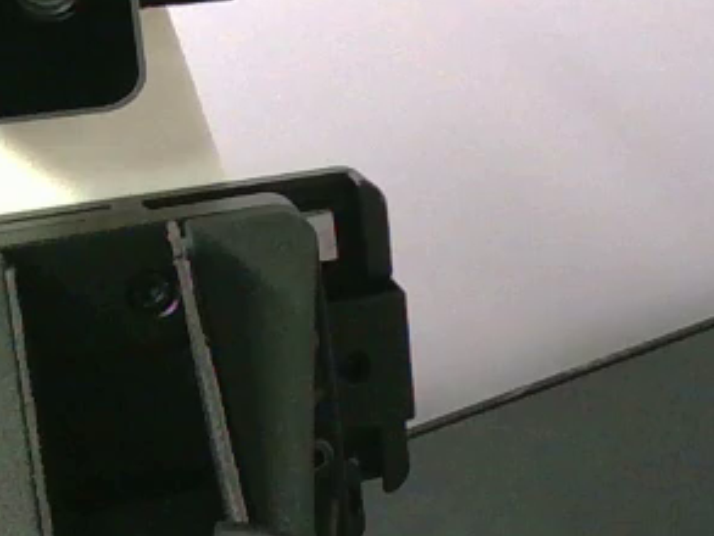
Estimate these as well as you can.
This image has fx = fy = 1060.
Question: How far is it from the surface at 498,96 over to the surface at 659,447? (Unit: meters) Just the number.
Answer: 0.26

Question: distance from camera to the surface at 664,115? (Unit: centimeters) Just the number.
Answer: 75

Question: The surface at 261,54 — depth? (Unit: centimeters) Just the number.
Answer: 66

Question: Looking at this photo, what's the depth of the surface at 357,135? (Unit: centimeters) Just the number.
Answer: 70

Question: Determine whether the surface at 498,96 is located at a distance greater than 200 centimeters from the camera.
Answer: no

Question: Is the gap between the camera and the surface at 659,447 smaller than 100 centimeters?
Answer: yes

